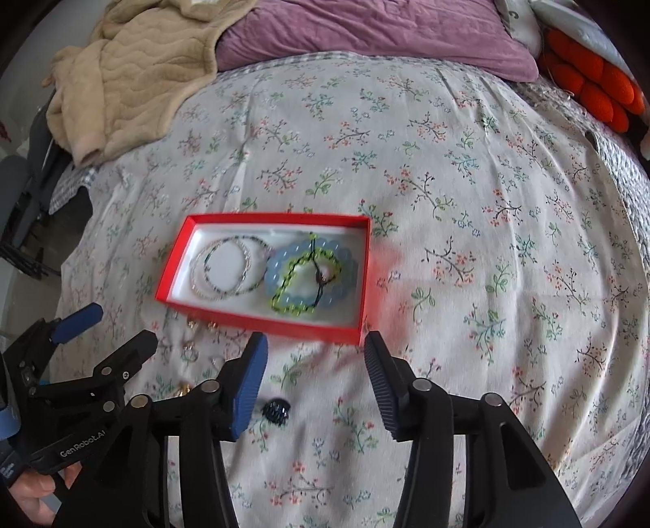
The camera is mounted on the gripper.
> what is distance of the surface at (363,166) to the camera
around 27.4 centimeters
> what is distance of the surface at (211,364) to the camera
around 22.1 centimeters
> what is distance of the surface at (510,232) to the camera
around 21.2 centimeters
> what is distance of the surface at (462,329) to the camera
around 19.1 centimeters
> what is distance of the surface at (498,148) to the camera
around 24.6 centimeters
